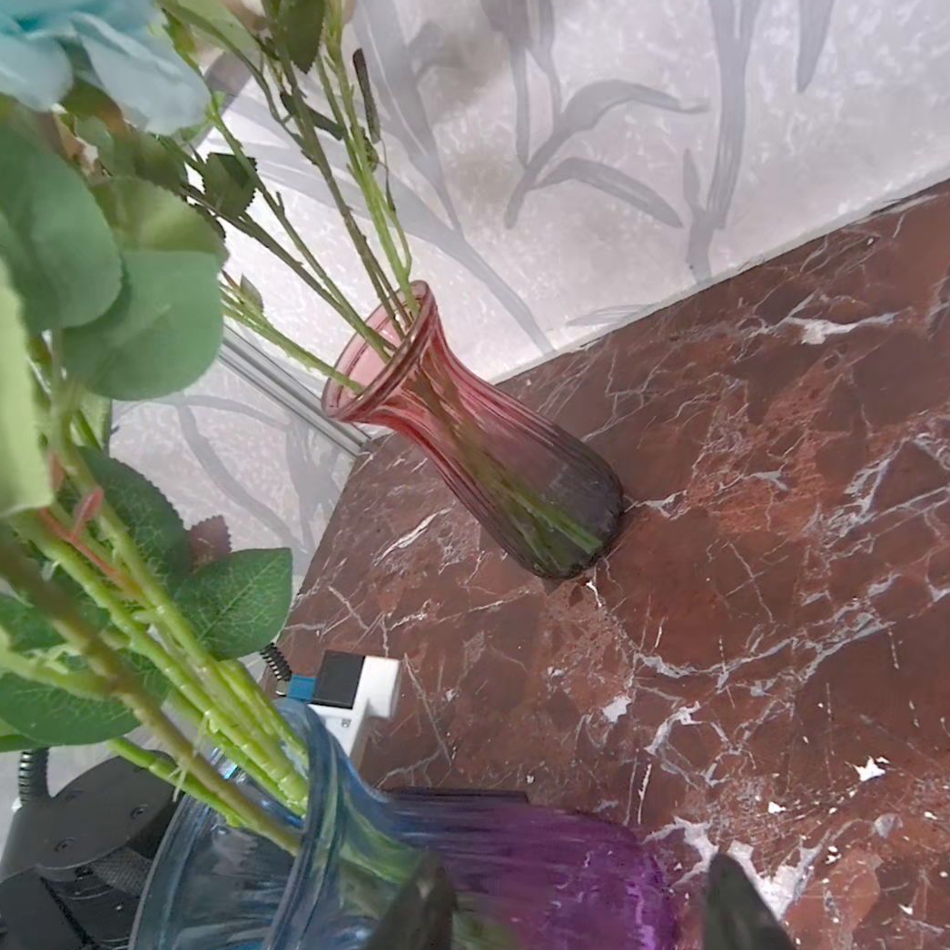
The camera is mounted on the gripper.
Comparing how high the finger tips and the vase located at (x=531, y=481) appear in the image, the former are lower.
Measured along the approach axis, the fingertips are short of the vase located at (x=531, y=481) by 34.3cm.
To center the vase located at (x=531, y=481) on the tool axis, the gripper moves 2.0cm left and 8.1cm down.
